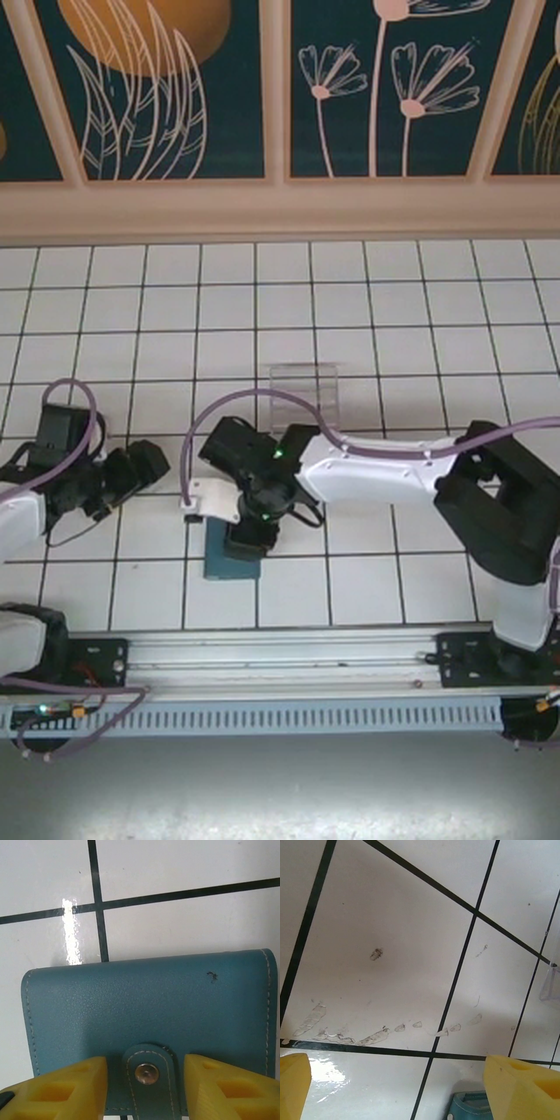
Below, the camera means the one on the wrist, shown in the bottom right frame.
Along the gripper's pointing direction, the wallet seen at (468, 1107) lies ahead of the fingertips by 4 centimeters.
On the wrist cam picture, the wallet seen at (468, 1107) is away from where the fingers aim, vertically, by 8 centimeters down.
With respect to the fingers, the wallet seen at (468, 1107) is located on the right.
